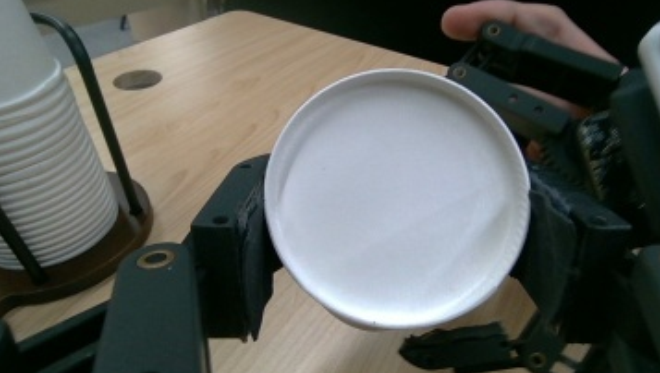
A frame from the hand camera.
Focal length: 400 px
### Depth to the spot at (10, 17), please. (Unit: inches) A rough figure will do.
About 7 in.

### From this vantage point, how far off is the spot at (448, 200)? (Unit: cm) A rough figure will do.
About 9 cm.

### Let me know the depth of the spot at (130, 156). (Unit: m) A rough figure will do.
About 0.33 m.

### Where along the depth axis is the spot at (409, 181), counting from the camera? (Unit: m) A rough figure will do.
About 0.09 m.

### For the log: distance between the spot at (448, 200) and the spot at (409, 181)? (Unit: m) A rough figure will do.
About 0.01 m.

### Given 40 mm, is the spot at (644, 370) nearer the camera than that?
No.

